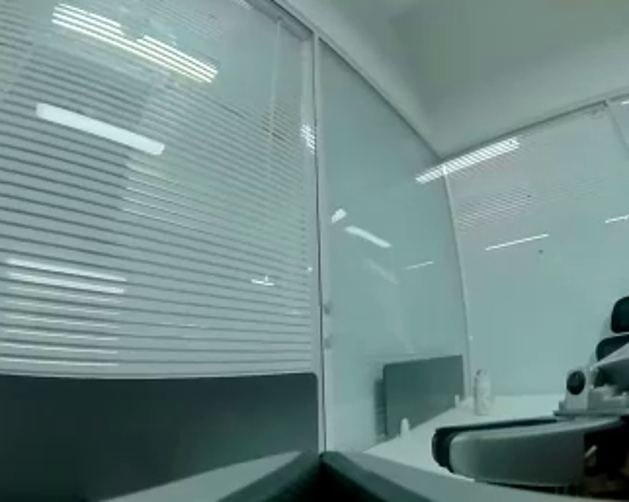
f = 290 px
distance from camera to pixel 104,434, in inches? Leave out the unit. 12.6
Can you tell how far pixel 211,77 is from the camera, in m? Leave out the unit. 0.726
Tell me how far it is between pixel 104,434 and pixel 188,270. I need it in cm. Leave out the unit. 32.4
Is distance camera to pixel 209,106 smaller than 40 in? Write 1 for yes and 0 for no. 1
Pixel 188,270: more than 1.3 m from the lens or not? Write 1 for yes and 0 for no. 0
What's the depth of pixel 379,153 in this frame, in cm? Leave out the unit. 129.2
